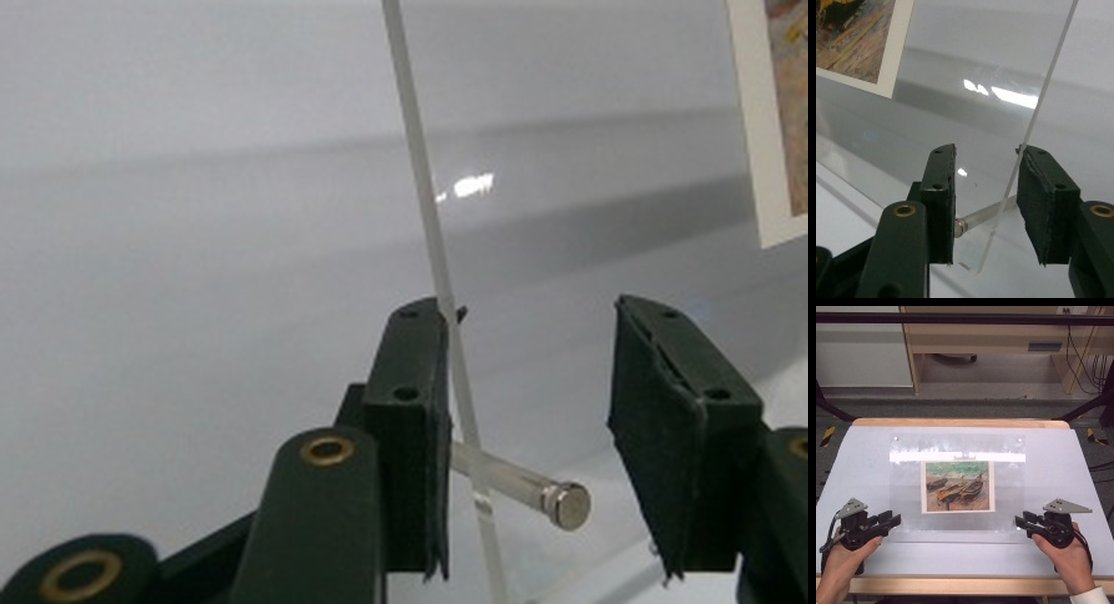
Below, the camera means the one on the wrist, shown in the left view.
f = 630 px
the spot at (x=478, y=339) depth value	7 inches
measured depth of the spot at (x=806, y=501)	2 inches
the spot at (x=681, y=368) observed depth	3 inches
lens-to-spot at (x=375, y=397) distance	3 inches
